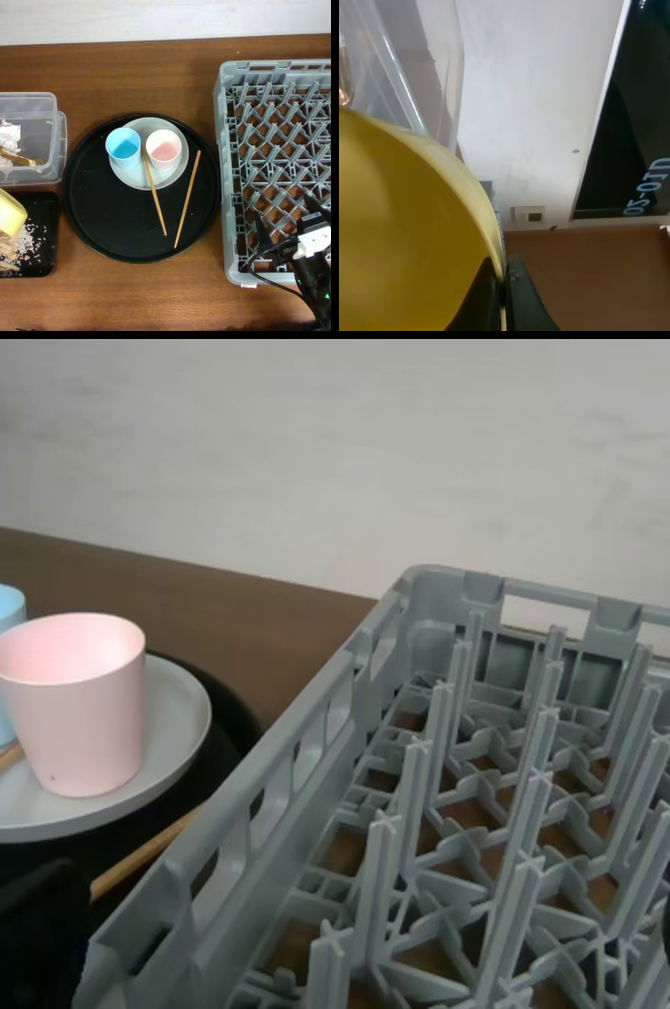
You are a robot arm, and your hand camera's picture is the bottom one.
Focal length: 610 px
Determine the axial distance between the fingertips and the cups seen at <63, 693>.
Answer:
Approximately 18.3 cm.
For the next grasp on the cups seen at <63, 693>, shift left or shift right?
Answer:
Left, that's it.
